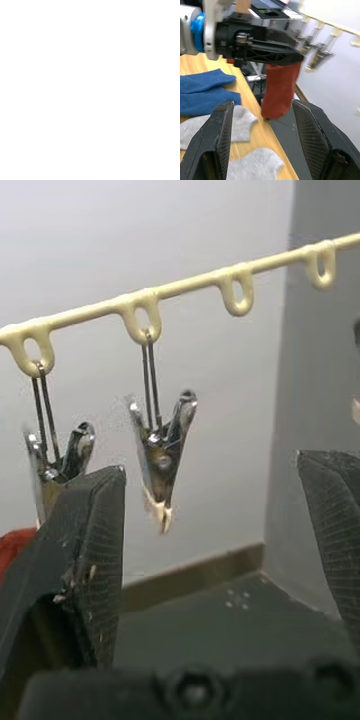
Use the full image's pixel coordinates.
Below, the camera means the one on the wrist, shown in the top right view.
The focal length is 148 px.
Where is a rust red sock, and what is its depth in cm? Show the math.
Position in the image: (279, 90)
Endpoints: (266, 88), (294, 91)
Size in the image = √((294 - 266)² + (91 - 88)²) = 28 px
Physical size ≈ 6.8 cm
Distance from the camera = focal length · physical size / size in the image = 148 · 6.8 / 28 = 35.9 cm
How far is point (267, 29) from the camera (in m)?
0.212
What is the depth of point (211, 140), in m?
0.063
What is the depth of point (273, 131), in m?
0.371
